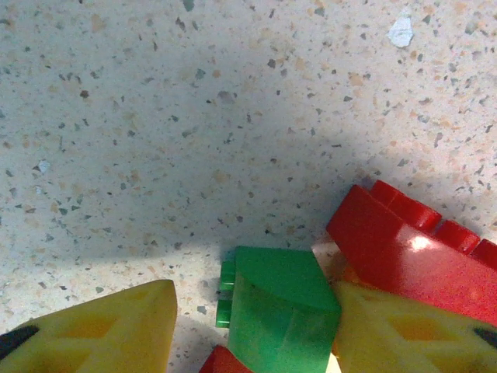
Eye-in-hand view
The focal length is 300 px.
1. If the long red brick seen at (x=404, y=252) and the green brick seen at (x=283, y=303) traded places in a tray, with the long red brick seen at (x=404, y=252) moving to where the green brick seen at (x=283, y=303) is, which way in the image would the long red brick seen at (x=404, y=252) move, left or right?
Left.
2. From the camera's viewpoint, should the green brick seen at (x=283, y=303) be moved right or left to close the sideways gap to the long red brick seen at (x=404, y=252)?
Right.
